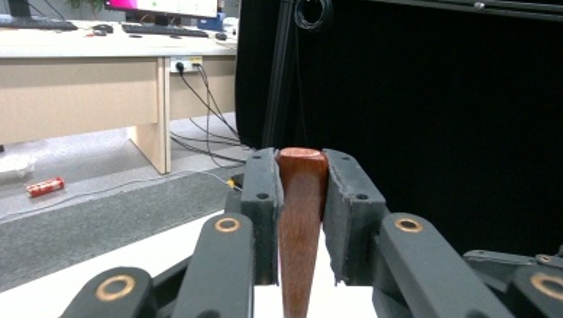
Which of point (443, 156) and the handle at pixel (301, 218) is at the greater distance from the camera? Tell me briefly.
For point (443, 156) versus the handle at pixel (301, 218), the deeper object is point (443, 156).
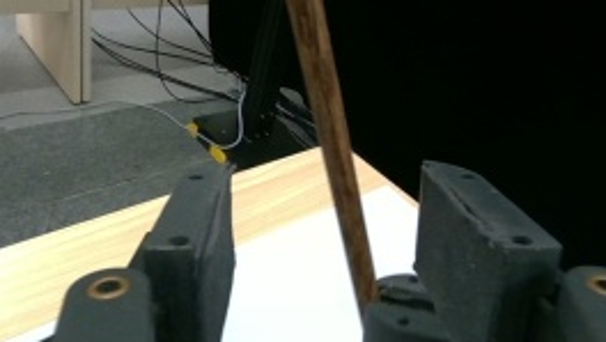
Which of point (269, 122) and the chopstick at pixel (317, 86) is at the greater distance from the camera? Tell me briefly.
For point (269, 122) versus the chopstick at pixel (317, 86), the deeper object is point (269, 122).
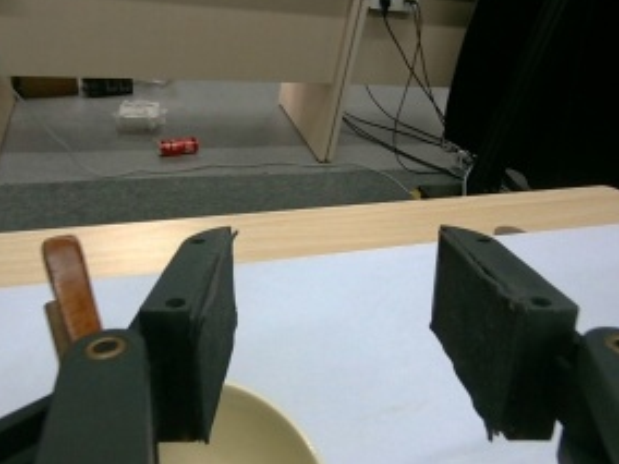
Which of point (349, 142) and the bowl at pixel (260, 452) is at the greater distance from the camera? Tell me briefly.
For point (349, 142) versus the bowl at pixel (260, 452), the deeper object is point (349, 142).
